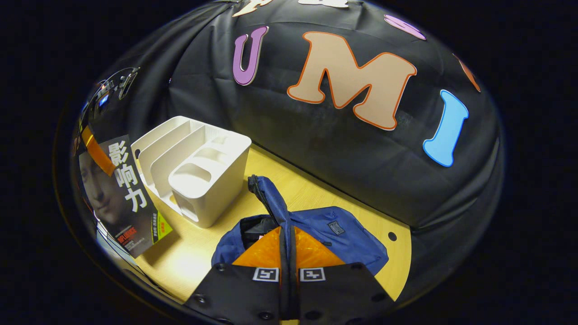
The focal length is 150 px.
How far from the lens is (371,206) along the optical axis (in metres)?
0.56

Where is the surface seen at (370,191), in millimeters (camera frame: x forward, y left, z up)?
(509, -333, -117)

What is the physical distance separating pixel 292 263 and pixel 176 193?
10.90 inches

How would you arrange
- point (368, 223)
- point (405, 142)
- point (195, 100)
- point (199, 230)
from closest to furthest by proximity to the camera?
point (199, 230)
point (405, 142)
point (368, 223)
point (195, 100)

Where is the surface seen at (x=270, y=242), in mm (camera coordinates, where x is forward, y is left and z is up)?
(104, 15, -72)

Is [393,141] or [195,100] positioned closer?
[393,141]

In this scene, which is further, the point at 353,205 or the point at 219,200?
the point at 353,205

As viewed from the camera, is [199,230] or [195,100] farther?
[195,100]

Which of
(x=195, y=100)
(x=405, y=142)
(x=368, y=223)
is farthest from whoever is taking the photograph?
(x=195, y=100)

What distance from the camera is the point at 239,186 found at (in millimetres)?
429

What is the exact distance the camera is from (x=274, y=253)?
0.09 meters

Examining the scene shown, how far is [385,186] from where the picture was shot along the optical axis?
460 millimetres

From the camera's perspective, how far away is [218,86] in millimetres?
547

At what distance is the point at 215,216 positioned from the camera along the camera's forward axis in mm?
311

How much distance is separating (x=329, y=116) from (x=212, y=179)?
39.3 centimetres

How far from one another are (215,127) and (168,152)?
0.18m

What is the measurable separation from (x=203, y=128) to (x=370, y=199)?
2.339ft

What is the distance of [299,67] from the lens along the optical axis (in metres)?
0.36

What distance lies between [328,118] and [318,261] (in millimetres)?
448

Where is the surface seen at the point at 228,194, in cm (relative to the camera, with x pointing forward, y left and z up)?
(35.7, 16.3, -8.6)

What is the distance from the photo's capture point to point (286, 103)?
47.1cm

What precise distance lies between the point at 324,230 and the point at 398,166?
0.35 meters

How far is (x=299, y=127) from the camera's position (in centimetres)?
50.6
